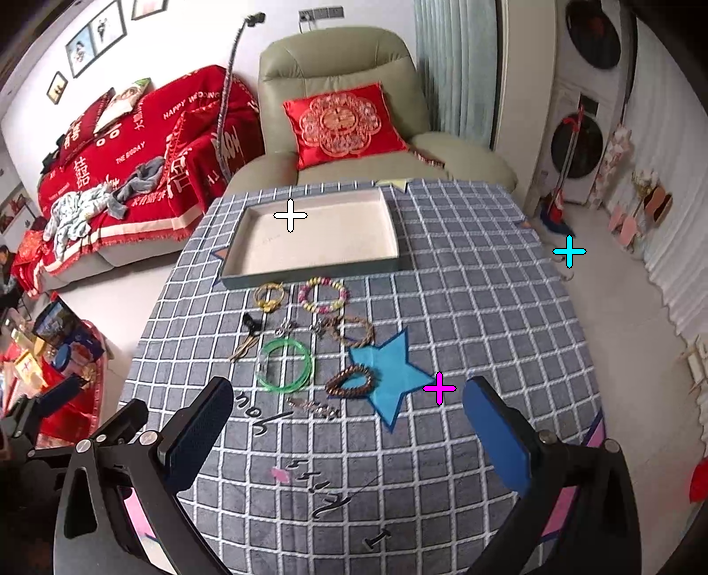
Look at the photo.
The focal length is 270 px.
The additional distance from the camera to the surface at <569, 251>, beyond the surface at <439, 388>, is 83.4 cm.
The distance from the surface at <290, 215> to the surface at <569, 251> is 150.7 cm.
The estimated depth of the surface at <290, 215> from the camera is 53.7 cm.
